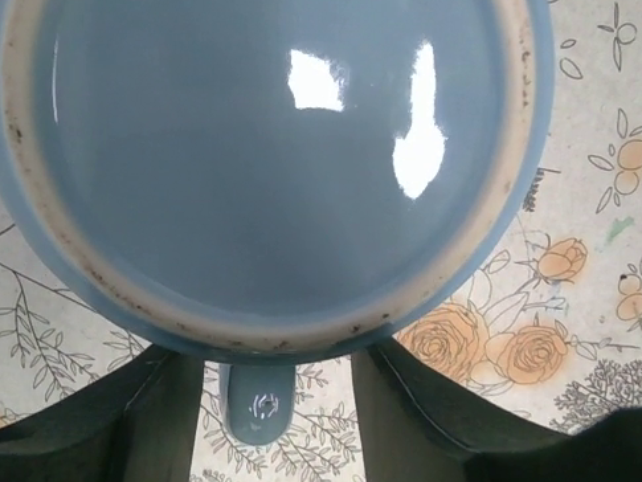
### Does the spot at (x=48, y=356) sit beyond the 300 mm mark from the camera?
no

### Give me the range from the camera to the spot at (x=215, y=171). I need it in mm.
The camera is 99 mm from the spot at (x=215, y=171).

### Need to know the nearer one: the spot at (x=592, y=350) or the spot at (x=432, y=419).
That would be the spot at (x=432, y=419).

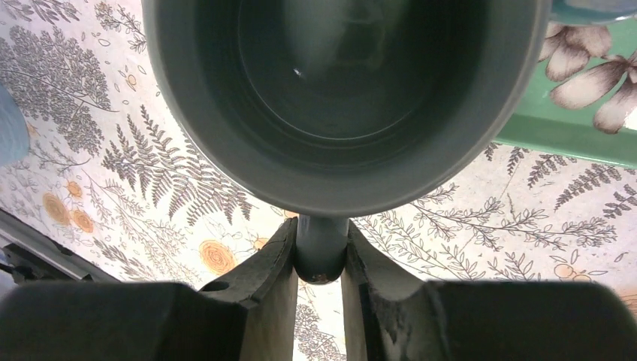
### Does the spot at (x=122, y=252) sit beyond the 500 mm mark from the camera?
no

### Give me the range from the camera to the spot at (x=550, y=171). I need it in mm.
The camera is 165 mm from the spot at (x=550, y=171).

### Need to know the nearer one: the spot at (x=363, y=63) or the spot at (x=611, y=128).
That would be the spot at (x=363, y=63).

